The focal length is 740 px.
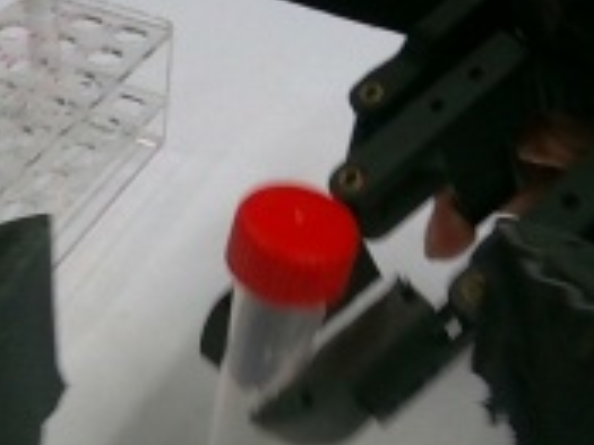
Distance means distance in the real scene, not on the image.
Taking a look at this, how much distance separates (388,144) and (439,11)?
0.036m

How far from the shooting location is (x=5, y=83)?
0.298 meters

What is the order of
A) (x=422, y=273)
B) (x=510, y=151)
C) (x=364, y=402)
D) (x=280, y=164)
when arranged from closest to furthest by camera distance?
1. (x=364, y=402)
2. (x=510, y=151)
3. (x=422, y=273)
4. (x=280, y=164)

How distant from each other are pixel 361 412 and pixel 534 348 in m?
0.064

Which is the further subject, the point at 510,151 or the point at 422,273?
the point at 422,273

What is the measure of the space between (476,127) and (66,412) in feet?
0.594

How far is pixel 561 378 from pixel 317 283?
45 mm

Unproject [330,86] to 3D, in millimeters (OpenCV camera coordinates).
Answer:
(20, -85, 473)

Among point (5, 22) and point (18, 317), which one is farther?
point (5, 22)

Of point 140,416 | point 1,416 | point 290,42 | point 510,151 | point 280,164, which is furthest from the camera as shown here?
point 290,42

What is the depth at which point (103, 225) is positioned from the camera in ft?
1.130

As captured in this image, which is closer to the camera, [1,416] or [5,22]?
[1,416]

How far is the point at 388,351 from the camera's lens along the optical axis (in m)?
0.138

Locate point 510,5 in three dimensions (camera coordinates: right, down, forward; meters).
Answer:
(0.048, -0.050, 0.178)

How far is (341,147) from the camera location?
16.67 inches

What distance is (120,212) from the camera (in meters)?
0.354

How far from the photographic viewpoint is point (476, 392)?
0.308 metres

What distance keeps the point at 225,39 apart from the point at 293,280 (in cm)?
40.8

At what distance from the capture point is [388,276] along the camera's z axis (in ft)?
1.147

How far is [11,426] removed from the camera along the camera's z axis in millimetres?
84

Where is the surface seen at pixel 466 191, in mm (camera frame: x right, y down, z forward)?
(41, -7, 188)

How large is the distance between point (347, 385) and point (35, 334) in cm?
6.5

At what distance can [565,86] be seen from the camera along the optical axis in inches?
6.71
